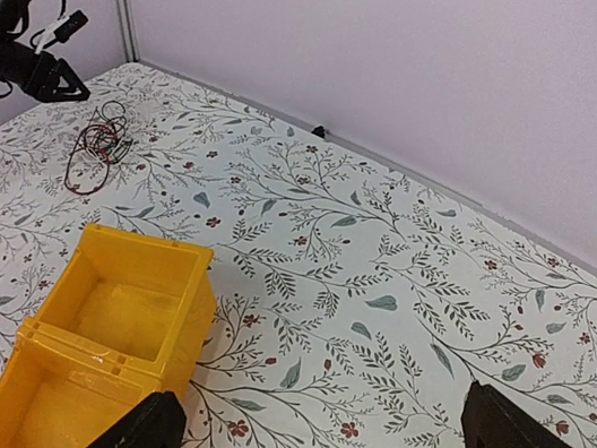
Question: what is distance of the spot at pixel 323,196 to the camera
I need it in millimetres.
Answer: 484

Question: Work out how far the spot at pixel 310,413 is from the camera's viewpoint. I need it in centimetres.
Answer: 29.3

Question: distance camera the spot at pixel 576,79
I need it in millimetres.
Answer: 322

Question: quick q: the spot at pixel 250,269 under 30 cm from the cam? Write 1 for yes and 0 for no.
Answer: 0

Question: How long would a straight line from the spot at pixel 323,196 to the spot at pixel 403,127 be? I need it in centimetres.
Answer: 15.8

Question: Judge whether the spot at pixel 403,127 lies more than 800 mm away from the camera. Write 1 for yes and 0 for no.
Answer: 0

